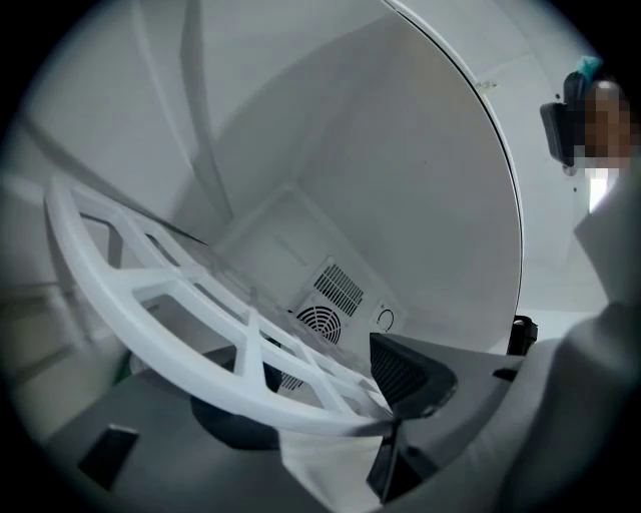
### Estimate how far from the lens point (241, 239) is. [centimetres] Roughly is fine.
17 centimetres

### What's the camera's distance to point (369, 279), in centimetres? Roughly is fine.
25 centimetres

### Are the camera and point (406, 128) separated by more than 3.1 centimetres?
yes

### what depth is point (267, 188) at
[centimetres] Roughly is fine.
15 centimetres

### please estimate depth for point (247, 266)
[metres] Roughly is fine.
0.17 metres

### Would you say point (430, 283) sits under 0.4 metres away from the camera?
yes

